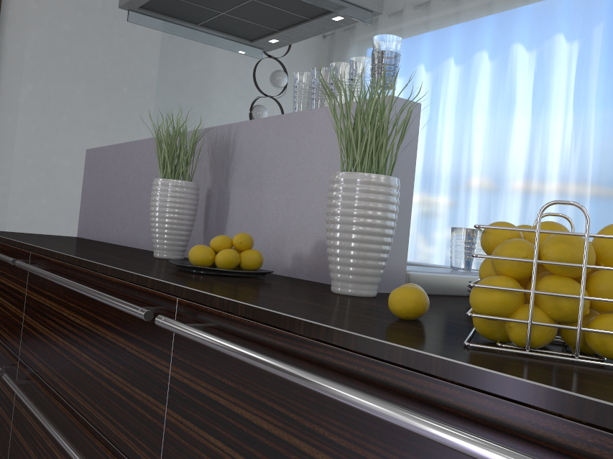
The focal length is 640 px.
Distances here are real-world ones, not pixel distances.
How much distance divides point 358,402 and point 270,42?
124 inches

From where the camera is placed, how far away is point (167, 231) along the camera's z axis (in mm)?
1947

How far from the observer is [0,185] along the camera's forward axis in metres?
4.07

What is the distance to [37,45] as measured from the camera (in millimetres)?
4157

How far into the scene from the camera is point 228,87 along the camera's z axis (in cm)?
600

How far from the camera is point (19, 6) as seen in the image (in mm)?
4078

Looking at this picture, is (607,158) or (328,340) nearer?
(328,340)

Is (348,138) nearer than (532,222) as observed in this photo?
Yes

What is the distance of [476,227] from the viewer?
0.74 metres

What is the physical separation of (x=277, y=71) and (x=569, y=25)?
2335 mm

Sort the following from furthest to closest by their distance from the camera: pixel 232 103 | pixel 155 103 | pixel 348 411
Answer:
pixel 232 103 > pixel 155 103 > pixel 348 411

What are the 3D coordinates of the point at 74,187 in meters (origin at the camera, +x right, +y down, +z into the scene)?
(-1.60, -0.29, 4.35)

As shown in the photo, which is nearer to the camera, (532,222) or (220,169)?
(220,169)

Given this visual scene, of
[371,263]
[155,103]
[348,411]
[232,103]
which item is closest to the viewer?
[348,411]

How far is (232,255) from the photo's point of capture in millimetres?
1493

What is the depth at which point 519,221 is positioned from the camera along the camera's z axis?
4.53 m

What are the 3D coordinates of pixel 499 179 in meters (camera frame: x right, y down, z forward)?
(1.43, -0.37, 4.75)

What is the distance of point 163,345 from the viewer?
46.4 inches

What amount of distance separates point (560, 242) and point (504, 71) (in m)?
4.39

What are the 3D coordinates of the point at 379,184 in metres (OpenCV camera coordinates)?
(0.14, -0.09, 1.26)

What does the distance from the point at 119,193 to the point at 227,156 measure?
94 centimetres

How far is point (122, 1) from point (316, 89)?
1898 mm

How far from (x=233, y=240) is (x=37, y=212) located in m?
3.13
